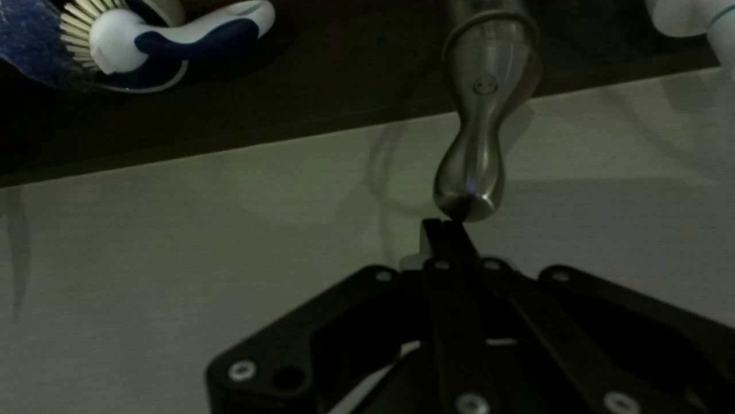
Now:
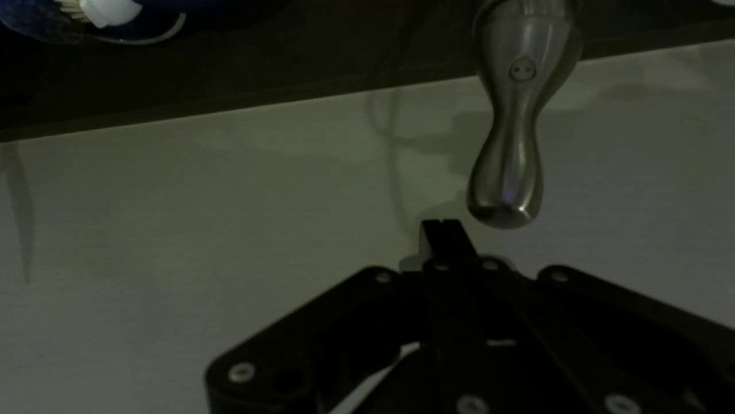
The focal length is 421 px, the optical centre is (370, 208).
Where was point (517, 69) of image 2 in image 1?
[480, 84]
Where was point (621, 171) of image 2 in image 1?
[598, 193]
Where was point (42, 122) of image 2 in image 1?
[47, 166]
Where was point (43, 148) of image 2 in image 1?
[45, 191]
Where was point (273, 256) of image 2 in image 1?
[261, 287]
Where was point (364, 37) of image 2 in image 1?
[351, 80]
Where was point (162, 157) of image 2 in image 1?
[159, 196]
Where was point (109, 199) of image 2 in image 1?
[104, 237]
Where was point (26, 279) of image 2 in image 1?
[14, 318]
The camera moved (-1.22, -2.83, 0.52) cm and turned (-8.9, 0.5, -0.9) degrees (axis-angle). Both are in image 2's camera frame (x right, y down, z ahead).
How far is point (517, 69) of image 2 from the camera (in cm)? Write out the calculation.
In image 1: (480, 84)
Lens distortion: small
With the camera's turn undone = (480, 84) rotated by (8.9, -0.5, 0.9) degrees = (485, 11)
Disparity in y = 11 - 69 = -58 px
Pixels from centre = 11 - 208 = -197 px
Depth = (focal length × move down - pixels from centre × move ahead) / disparity = (421 × (-2.83) - (-197) × 0.52) / (-58) = (-1191.43 - (-102.44)) / (-58) = -1088.99 / (-58) = 18.8 cm
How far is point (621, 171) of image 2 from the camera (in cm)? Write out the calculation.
In image 1: (598, 193)
Lens distortion: small
With the camera's turn undone = (598, 193) rotated by (8.9, -0.5, 0.9) degrees = (598, 130)
Disparity in y = 130 - 171 = -41 px
Pixels from centre = 130 - 208 = -78 px
Depth = (focal length × move down - pixels from centre × move ahead) / disparity = (421 × (-2.83) - (-78) × 0.52) / (-41) = (-1191.43 - (-40.56)) / (-41) = -1150.87 / (-41) = 28.1 cm
